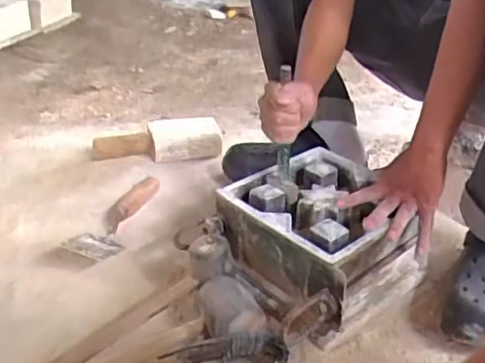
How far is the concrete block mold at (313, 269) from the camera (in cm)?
88.9
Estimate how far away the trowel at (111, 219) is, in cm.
98.4
